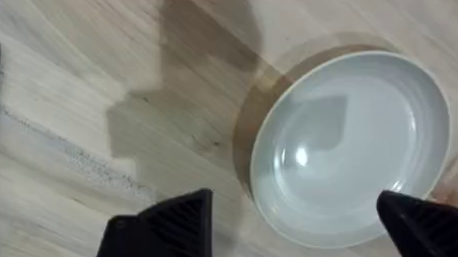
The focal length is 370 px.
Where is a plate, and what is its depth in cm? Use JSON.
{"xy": [352, 147], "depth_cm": 33.1}
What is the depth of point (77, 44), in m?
0.26
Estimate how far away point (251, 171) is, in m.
0.31
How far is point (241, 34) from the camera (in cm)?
27.4
